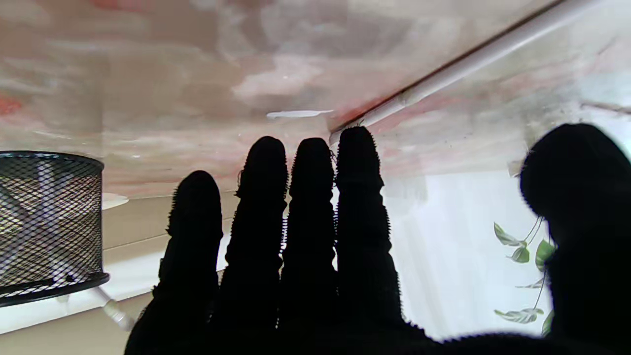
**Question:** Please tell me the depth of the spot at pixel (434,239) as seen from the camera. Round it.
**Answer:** 0.60 m.

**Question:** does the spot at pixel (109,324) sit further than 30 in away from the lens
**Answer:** No.

